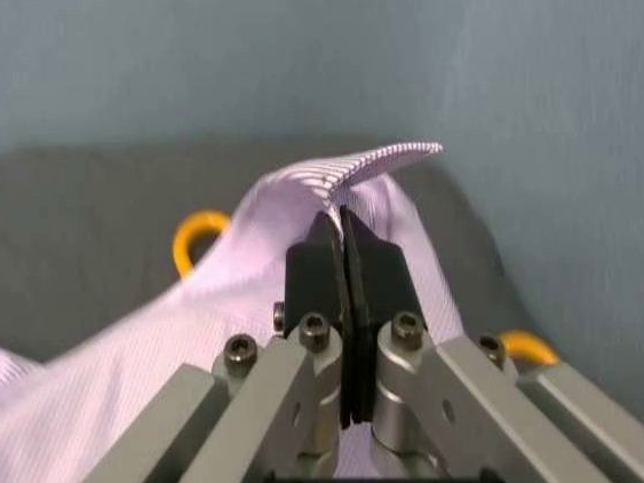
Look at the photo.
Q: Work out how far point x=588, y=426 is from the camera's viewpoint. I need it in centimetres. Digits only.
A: 6.7
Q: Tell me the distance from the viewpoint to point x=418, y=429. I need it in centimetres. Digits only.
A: 9.3
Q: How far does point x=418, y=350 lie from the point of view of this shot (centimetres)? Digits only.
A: 9.2
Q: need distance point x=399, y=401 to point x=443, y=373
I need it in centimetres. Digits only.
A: 1.7
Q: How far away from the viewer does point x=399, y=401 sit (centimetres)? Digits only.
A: 9.2
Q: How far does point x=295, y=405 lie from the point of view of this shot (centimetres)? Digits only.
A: 7.6
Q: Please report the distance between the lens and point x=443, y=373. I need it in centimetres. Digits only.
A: 7.8
